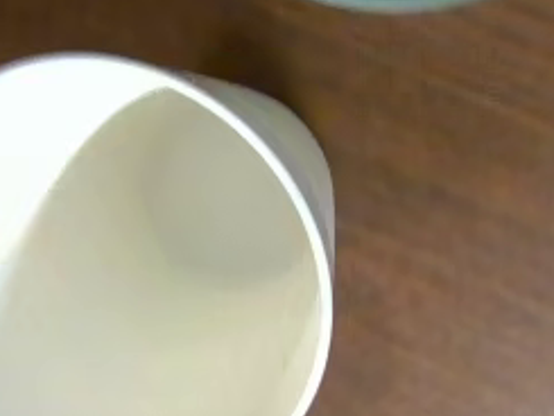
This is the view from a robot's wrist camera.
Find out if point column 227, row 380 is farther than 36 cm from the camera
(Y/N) N
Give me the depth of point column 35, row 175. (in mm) Somewhere near 156 mm.
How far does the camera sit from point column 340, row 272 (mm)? Looks like 205 mm.
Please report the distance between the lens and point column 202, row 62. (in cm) Looks like 20.0 cm.
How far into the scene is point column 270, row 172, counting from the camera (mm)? 199 mm from the camera.
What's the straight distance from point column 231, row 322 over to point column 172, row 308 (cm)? Close to 1.5 cm.
